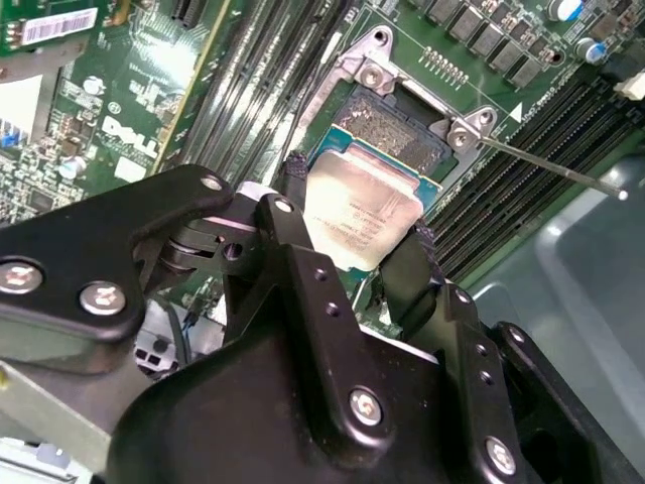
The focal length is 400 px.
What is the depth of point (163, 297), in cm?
23.8
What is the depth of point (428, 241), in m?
0.145
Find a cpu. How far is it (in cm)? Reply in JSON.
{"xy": [354, 224], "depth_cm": 14.7}
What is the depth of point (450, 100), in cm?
16.6
